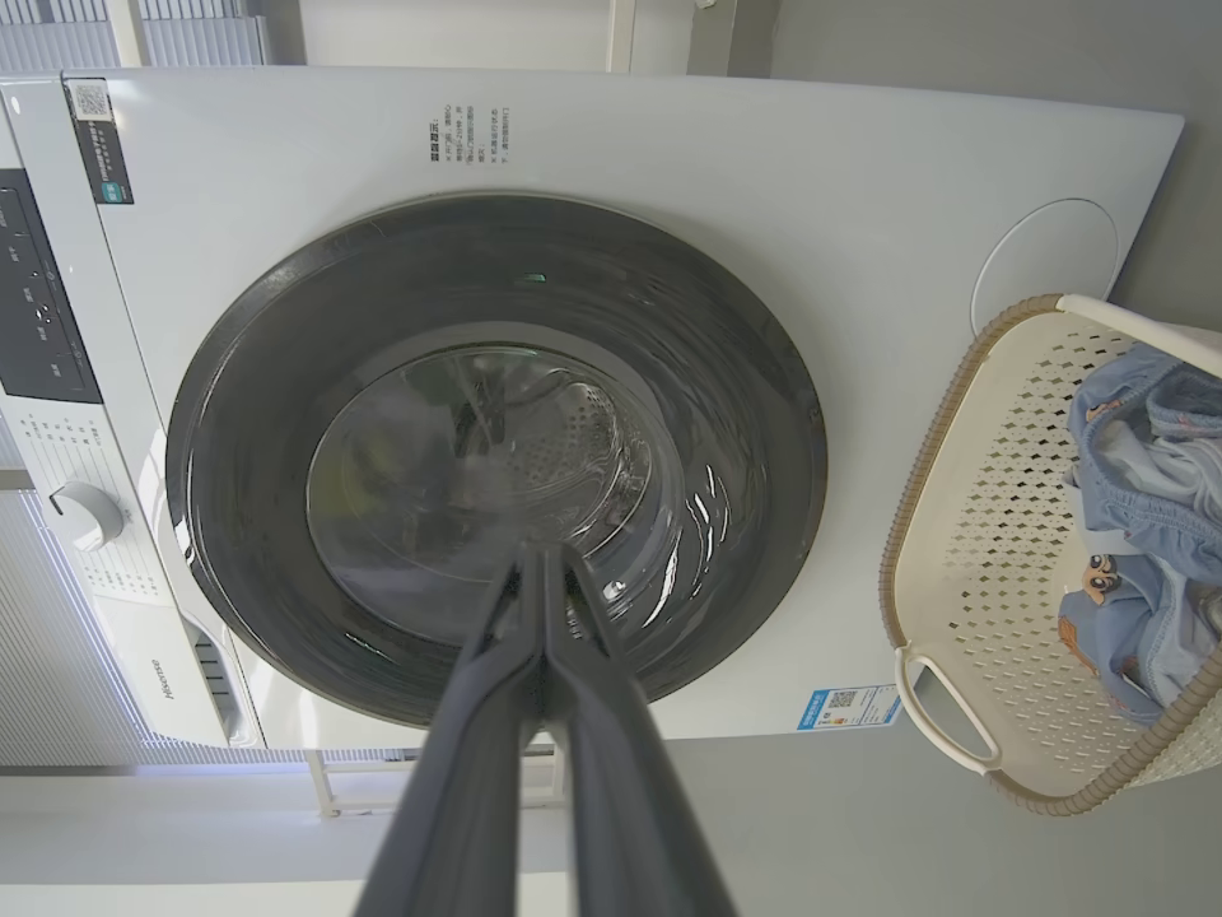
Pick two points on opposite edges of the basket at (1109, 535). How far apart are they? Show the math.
Physical span ≈ 25.3 cm
Edges: (1109, 305), (1109, 796)
Span in pixels = 796 - 305 = 491 px
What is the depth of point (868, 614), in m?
0.573
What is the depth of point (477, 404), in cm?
46.1
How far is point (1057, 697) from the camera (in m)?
0.414
